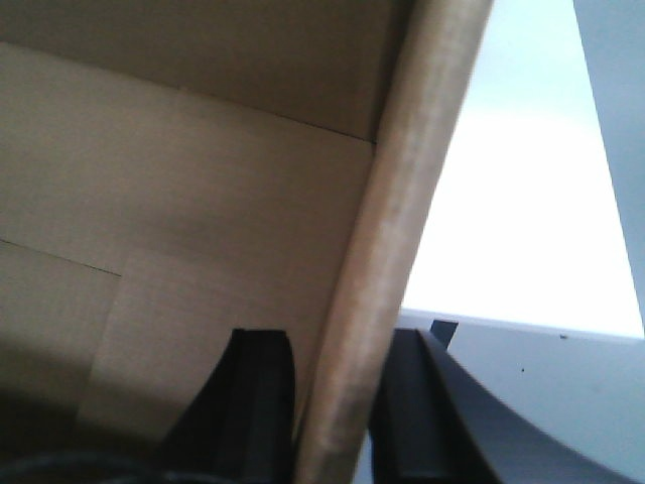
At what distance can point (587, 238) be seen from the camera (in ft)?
1.500

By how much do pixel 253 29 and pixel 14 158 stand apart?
9.15 inches

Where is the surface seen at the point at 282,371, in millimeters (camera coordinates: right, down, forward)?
(-7, 28, 94)

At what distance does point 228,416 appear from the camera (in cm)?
8.0

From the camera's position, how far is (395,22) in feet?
0.464

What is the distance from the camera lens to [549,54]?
0.531 m

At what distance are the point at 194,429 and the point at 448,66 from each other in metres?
0.067

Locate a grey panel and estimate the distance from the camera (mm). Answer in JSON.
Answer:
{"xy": [543, 382], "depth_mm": 1130}

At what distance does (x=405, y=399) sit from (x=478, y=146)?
453mm

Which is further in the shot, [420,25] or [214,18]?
[214,18]

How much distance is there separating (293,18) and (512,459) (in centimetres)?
13.8

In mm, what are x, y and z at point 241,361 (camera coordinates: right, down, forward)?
(-15, 27, 97)

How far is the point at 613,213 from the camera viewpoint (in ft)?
1.584

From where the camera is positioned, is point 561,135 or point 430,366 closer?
point 430,366

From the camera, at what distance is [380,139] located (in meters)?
0.094

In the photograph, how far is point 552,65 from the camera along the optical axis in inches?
20.64

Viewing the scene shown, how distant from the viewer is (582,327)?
1.450ft

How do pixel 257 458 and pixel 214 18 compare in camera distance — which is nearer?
pixel 257 458
